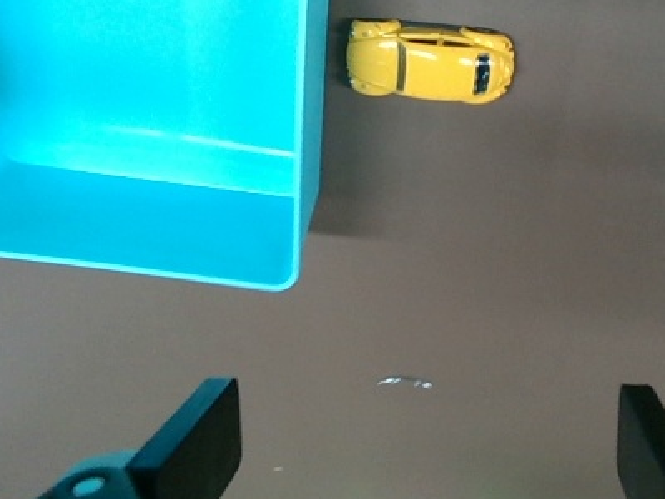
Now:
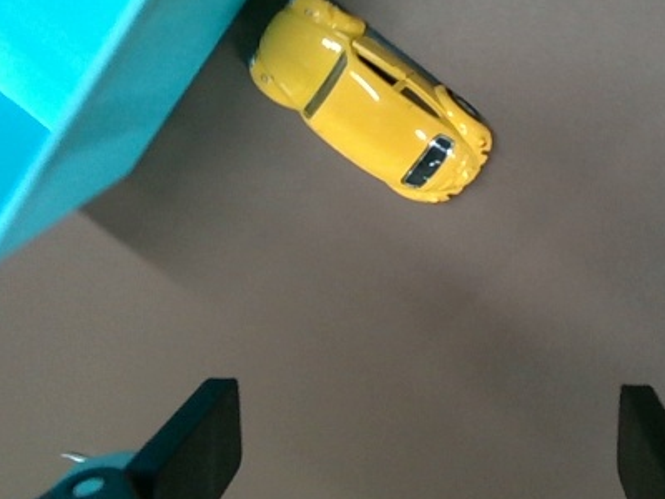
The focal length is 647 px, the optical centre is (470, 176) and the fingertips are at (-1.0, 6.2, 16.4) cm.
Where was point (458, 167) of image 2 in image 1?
[500, 67]
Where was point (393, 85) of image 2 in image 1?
[436, 44]
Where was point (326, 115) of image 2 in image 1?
[411, 83]
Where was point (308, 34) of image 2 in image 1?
[372, 46]
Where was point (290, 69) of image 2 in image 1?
[375, 71]
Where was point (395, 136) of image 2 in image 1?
[455, 71]
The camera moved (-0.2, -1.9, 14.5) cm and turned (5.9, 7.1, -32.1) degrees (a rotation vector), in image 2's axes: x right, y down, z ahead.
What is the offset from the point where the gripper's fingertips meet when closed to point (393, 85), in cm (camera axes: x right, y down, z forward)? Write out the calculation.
In image 1: (436, 44)
Lens distortion: small
Corrected for the turn = (436, 44) rotated by (-5.9, -7.1, 32.1) degrees = (417, 89)
Shift in x = 417 − 393 = 24 px
Pixels from centre = 417 − 470 = -53 px
Depth = (focal length × move right − pixels from centre × move ahead) ÷ shift = (647 × (-0.2) − (-53) × 14.5) ÷ 24 = (-129.4 − (-768.5)) ÷ 24 = 639.1 ÷ 24 = 26.6 cm
Right of the camera = (x − centre x) × depth ÷ focal length = (393 − 470) × 26.6 ÷ 647 = -3.2 cm
Down from the camera = (y − centre y) × depth ÷ focal length = (85 − 176) × 26.6 ÷ 647 = -3.7 cm
From the fingertips = (right, down, depth) − fingertips = (-3.2, -3.7, 26.6) − (-1.0, 6.2, 16.4) = (-2.2, -9.9, 10.2) cm
Between the fingers? no
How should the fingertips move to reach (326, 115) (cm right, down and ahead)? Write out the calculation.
In image 1: (411, 83)
Lens distortion: small
Corrected for the turn = (411, 83) rotated by (-5.9, -7.1, 32.1) degrees = (375, 107)
Shift in x = 375 − 326 = 49 px
Pixels from centre = 375 − 470 = -95 px
Depth = (focal length × move right − pixels from centre × move ahead) ÷ shift = (647 × (-0.2) − (-95) × 14.5) ÷ 49 = (-129.4 − (-1377.5)) ÷ 49 = 1248.1 ÷ 49 = 25.5 cm
Right of the camera = (x − centre x) × depth ÷ focal length = (326 − 470) × 25.5 ÷ 647 = -5.7 cm
Down from the camera = (y − centre y) × depth ÷ focal length = (115 − 176) × 25.5 ÷ 647 = -2.4 cm
From the fingertips = (right, down, depth) − fingertips = (-5.7, -2.4, 25.5) − (-1.0, 6.2, 16.4) = (-4.7, -8.6, 9.1) cm
Between the fingers? no
